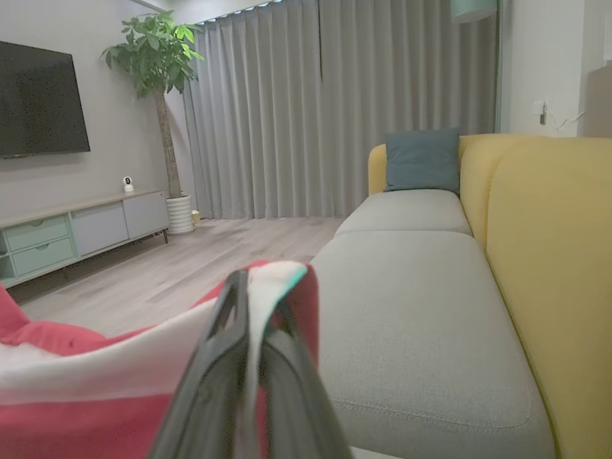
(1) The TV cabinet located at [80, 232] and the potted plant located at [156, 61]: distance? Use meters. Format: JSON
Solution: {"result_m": 1.71}
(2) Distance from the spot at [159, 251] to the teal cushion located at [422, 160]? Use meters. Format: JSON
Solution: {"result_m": 2.14}
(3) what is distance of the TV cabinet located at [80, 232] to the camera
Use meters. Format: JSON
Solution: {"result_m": 2.37}
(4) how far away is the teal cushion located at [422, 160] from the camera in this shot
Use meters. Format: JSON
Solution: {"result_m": 2.66}
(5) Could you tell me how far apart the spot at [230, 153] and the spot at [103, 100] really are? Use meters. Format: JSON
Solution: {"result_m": 1.42}
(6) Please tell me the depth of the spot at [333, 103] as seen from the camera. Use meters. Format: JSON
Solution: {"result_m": 3.71}
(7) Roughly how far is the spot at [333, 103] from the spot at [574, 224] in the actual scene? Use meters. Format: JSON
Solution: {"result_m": 3.32}
